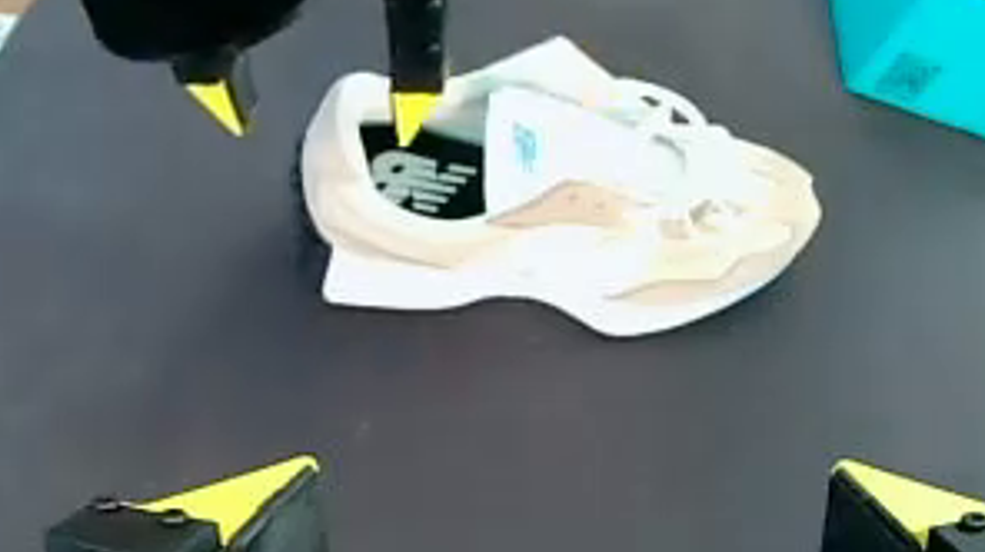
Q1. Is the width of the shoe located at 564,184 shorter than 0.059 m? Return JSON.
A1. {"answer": false}

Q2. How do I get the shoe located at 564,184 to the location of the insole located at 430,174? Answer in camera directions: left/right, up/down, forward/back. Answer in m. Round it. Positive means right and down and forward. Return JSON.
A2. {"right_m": -0.07, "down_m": -0.01, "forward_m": 0.04}

